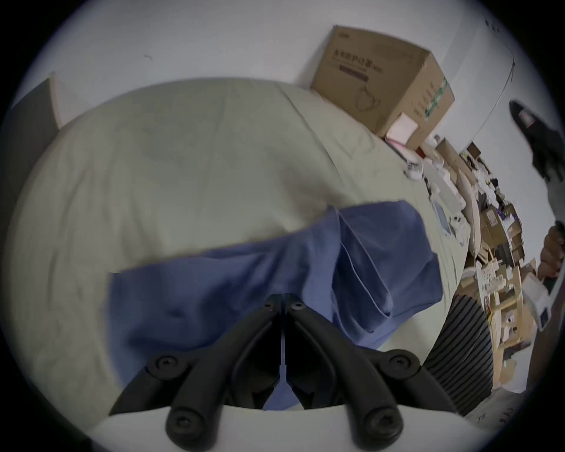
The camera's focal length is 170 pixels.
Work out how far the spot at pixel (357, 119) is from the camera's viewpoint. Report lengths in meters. It's roughly 0.622 m from the lens.
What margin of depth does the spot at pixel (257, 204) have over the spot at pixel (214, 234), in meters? About 0.035 m.
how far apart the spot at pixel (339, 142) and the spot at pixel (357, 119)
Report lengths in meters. About 0.428 m, straight-line.
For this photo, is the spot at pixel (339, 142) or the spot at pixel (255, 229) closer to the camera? The spot at pixel (255, 229) is closest.
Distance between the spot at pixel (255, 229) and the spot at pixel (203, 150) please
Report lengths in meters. Just about 0.164 m.
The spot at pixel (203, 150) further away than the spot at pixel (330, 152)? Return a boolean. false
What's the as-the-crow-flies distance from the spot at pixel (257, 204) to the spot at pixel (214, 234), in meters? It comes to 0.064 m.
